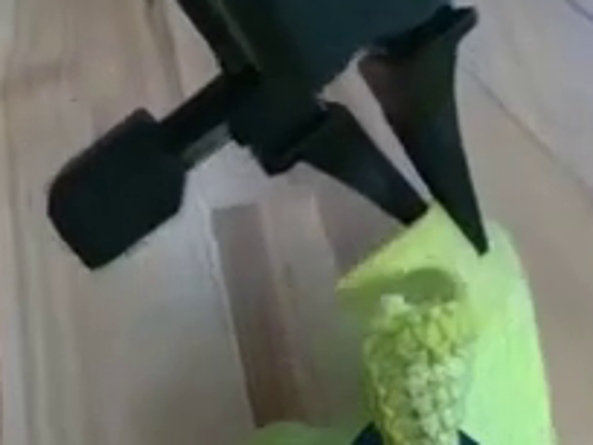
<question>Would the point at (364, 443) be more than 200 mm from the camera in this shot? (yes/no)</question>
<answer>no</answer>
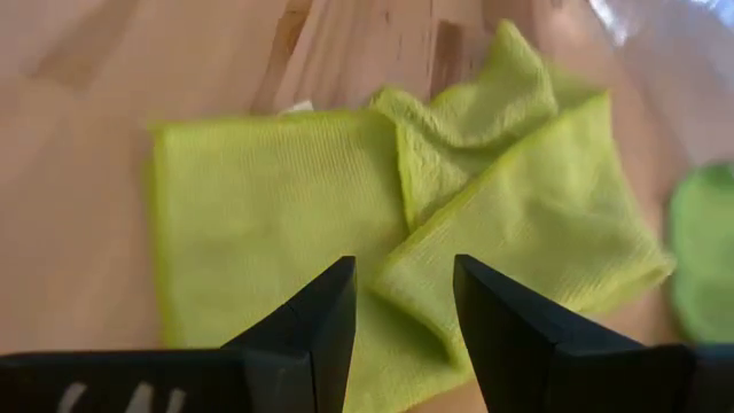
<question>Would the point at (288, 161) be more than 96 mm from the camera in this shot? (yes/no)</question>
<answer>yes</answer>
